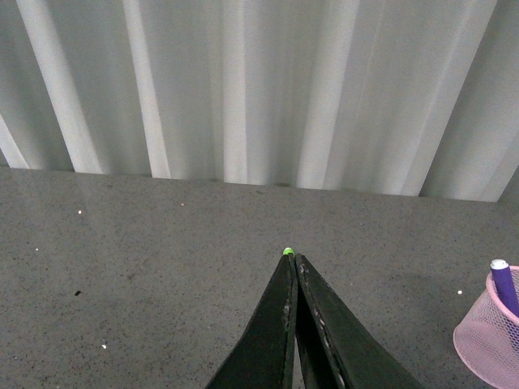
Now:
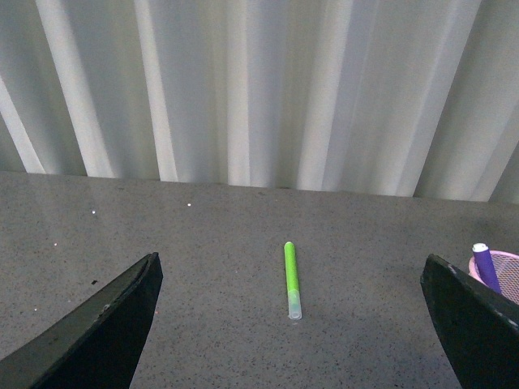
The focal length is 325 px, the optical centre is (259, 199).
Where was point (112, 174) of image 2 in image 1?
[100, 170]
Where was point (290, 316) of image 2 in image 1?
hidden
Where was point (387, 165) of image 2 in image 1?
[392, 163]
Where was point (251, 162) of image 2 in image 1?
[249, 159]
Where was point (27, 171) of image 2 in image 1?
[10, 166]
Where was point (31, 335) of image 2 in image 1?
[5, 356]
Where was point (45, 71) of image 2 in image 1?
[24, 59]
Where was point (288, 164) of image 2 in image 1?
[287, 160]
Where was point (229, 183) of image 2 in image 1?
[225, 180]
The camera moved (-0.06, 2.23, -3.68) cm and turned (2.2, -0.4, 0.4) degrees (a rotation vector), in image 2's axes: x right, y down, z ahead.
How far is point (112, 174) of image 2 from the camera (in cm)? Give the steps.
Match in image 1: (100, 170)
Lens distortion: small
With the camera's turn undone = (100, 170) rotated by (-2.2, 0.4, -0.4) degrees = (103, 184)
Shift in y = 184 - 174 = 10 px
Pixels from centre = 184 - 199 = -15 px
Depth = (focal length * move down - pixels from centre * move ahead) / shift = (325 * 2.23 - (-15) * (-3.68)) / 10 = (724.75 - 55.2) / 10 = 669.55 / 10 = 67.0 cm
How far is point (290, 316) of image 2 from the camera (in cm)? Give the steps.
Match in image 1: hidden, so can't triangulate
Estimated depth: about 40.3 cm
